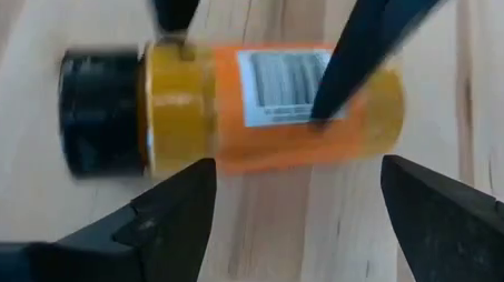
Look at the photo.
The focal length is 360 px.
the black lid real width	0.9 in
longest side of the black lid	1.6 in
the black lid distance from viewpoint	4.2 in
